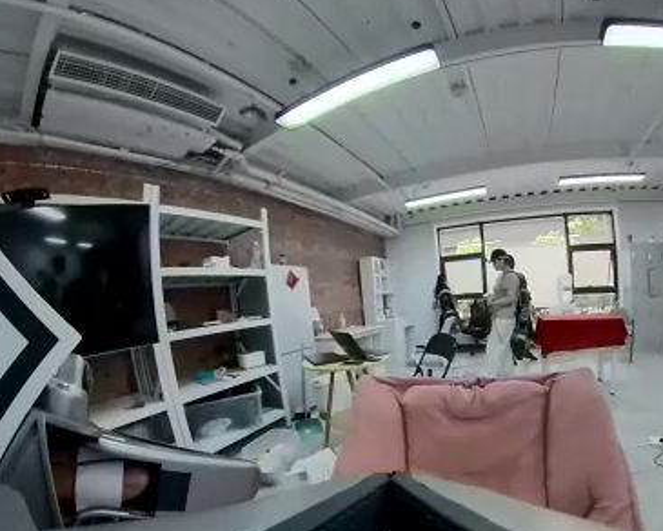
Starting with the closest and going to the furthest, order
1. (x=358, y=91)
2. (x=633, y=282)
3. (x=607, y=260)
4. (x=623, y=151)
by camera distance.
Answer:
(x=358, y=91), (x=623, y=151), (x=633, y=282), (x=607, y=260)

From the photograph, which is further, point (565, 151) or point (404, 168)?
point (404, 168)

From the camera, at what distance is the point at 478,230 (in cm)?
462.7

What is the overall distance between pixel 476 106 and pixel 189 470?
3102 mm

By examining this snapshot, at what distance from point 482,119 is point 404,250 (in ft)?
10.17

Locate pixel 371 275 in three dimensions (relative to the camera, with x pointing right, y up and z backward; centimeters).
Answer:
(67.5, -16.1, -473.8)

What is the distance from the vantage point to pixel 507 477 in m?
0.41

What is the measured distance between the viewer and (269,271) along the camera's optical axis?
243.9 centimetres

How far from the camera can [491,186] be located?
4.10 m

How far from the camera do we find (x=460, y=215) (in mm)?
4838

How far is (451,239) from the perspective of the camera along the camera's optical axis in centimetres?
489.5

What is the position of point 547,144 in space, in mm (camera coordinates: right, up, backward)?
(2446, 1618, -2696)

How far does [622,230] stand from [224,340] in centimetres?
601.4

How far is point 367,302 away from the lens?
4735 mm

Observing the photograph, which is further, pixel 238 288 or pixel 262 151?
pixel 262 151

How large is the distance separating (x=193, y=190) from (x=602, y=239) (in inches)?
230.15

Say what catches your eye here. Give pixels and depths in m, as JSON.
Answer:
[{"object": "armchair", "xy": [489, 435], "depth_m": 0.471}]

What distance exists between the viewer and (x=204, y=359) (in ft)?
8.00
